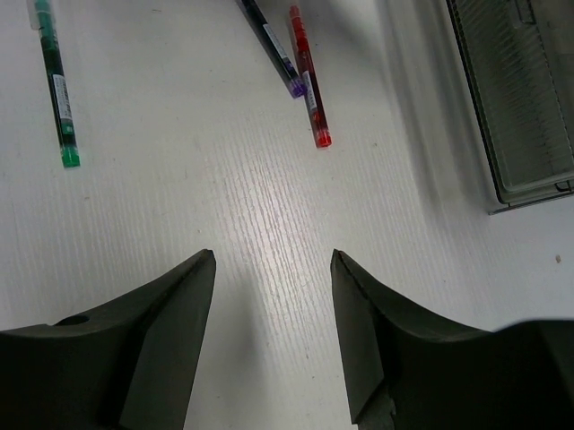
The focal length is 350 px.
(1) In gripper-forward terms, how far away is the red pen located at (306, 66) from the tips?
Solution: 174 mm
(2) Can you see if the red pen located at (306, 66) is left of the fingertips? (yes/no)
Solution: No
